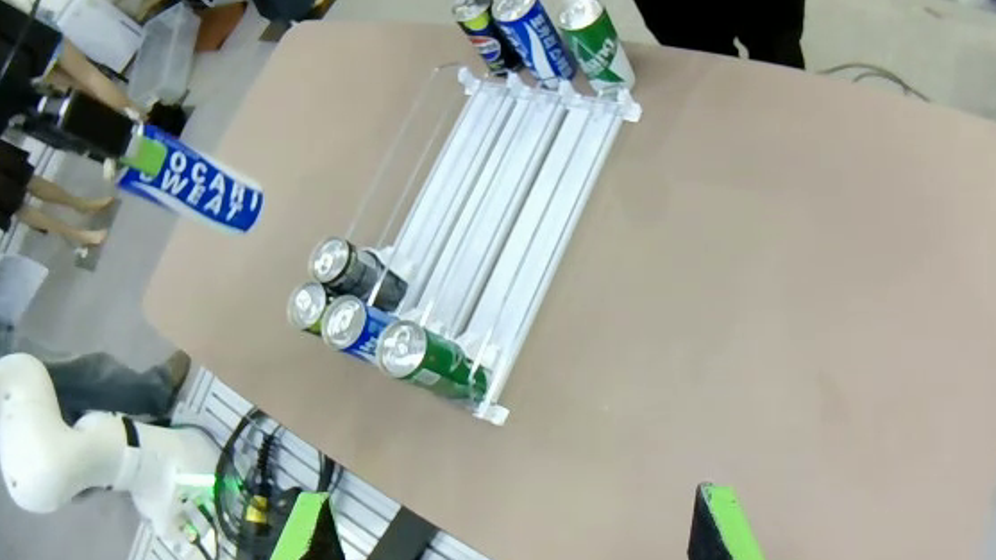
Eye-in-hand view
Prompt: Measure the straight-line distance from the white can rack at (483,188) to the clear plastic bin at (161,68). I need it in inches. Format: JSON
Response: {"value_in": 109.8}

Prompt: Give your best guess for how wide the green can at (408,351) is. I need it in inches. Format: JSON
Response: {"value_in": 1.8}

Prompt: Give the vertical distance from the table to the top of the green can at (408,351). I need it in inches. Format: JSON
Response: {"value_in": 5.7}

